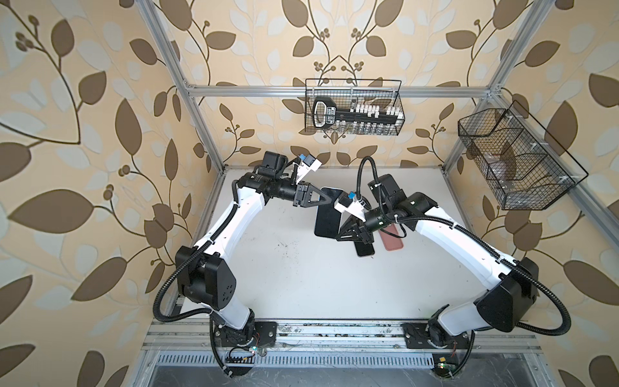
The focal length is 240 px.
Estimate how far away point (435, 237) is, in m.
0.513
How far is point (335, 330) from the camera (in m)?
0.764
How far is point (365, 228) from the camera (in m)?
0.629
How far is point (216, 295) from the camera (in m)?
0.444
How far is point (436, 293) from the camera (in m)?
0.843
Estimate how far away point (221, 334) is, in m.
0.752
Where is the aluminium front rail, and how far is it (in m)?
(357, 340), 0.748 m
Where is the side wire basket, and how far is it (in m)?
(496, 140), 0.878 m
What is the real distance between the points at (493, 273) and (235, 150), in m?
1.115
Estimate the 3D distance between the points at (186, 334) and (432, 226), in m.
0.821
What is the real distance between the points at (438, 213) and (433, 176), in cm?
75.5
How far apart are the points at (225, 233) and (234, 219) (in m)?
0.036
